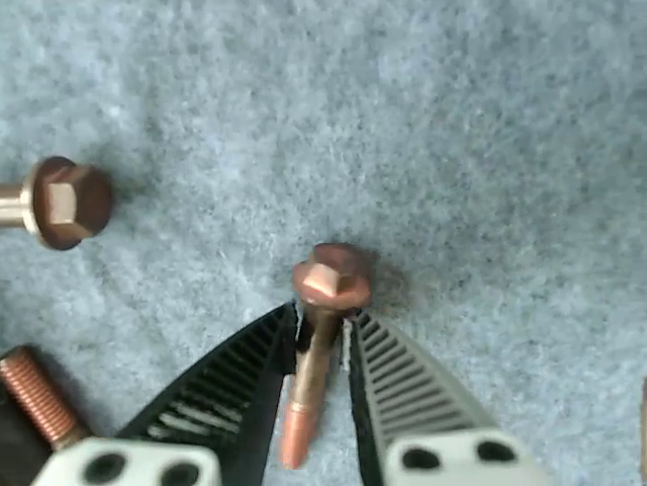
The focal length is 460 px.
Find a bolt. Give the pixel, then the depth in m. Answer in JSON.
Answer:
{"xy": [330, 277], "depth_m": 0.105}

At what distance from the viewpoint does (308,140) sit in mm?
105

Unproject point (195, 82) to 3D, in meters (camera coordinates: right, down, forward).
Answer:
(-0.028, -0.035, 0.099)

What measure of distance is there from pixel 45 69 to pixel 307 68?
56 millimetres

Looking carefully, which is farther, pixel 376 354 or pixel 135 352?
pixel 135 352

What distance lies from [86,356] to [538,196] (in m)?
0.128

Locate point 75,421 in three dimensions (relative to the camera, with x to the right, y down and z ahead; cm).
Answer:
(-7.2, 5.2, 13.3)

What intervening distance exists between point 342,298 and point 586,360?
79 millimetres

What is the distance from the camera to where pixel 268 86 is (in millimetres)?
100

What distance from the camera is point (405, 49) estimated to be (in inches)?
3.84

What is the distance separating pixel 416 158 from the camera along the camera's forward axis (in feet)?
0.352

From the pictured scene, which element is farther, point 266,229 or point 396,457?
point 266,229

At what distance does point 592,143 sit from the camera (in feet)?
0.350

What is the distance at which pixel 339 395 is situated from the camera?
0.446 ft

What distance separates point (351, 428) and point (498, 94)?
4.08 inches

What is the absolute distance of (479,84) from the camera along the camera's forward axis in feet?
0.330

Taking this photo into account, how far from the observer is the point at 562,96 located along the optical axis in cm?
10.2

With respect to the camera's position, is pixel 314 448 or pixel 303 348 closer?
pixel 303 348
